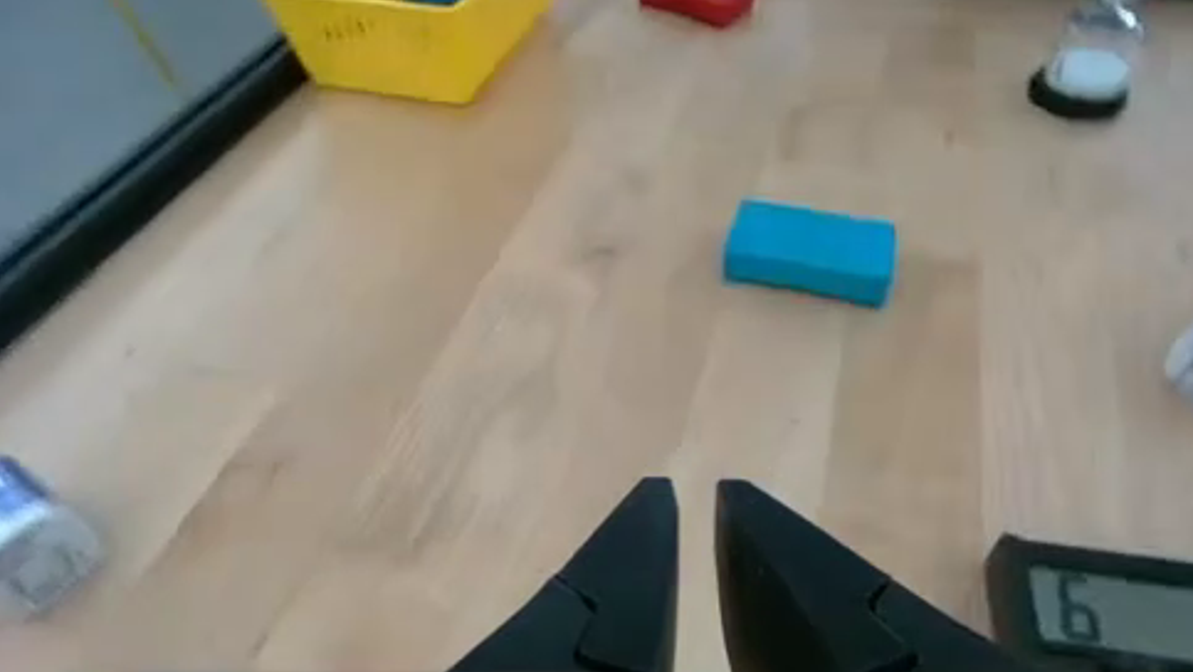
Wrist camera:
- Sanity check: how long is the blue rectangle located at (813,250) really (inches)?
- Estimated 2.4in.
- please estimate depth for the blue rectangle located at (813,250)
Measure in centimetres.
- That's 30.2cm.
